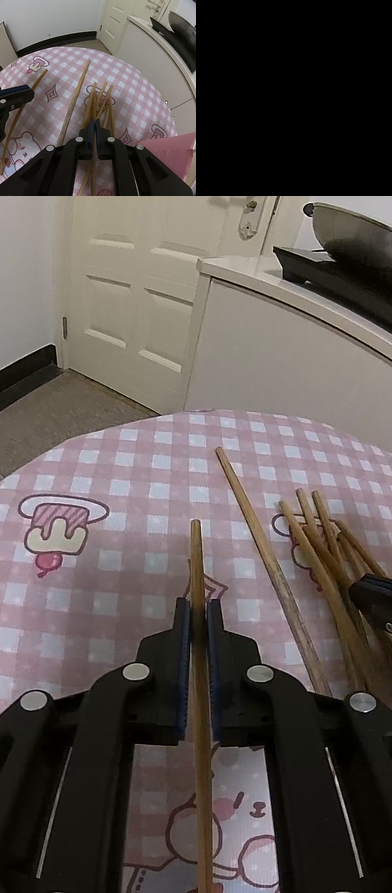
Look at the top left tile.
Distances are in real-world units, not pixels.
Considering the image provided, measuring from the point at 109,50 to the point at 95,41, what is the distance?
32.5 centimetres

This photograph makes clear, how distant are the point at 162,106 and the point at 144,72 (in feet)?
0.675

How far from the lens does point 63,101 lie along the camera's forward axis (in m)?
0.144

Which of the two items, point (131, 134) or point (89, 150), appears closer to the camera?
point (89, 150)

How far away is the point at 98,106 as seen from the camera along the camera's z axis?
0.150m

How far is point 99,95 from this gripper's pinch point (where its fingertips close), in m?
0.052

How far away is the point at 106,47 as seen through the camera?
1.298 meters

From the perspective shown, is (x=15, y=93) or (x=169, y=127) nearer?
(x=15, y=93)

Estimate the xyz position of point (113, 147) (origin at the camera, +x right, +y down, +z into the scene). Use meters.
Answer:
(0.014, 0.042, 0.072)

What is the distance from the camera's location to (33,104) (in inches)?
5.14

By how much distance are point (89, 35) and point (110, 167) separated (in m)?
1.697

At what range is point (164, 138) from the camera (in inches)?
3.70

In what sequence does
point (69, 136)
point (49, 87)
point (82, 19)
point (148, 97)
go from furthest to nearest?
1. point (82, 19)
2. point (148, 97)
3. point (49, 87)
4. point (69, 136)

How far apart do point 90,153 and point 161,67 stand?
0.336 m

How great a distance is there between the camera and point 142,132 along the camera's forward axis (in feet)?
0.480

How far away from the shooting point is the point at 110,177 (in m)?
0.106

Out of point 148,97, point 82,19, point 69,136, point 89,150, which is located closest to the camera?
point 89,150

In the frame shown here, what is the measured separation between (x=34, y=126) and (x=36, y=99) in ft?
0.150

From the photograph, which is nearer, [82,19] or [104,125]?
[104,125]

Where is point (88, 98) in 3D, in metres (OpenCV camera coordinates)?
(-0.016, 0.000, 0.154)

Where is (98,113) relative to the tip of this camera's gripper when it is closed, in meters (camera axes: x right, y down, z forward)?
(0.007, -0.013, 0.015)

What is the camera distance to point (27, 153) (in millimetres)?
95

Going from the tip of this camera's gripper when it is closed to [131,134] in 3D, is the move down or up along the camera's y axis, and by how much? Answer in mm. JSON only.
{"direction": "down", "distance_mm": 25}

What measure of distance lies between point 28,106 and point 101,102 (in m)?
0.129

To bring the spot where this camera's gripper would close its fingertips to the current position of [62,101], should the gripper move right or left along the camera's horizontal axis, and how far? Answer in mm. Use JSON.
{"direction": "left", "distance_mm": 52}

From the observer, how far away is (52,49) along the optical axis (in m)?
0.189

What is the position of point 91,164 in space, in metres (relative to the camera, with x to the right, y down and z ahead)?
(-0.007, 0.098, 0.112)
